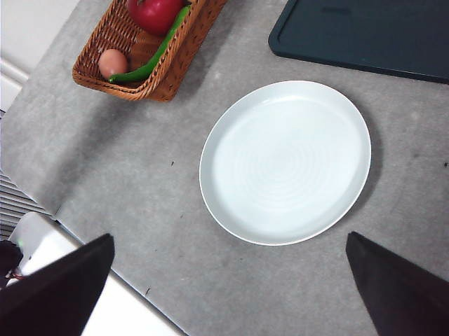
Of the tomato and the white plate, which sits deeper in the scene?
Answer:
tomato
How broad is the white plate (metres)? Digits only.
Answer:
0.186
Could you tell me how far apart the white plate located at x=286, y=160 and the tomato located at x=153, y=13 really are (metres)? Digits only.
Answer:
0.307
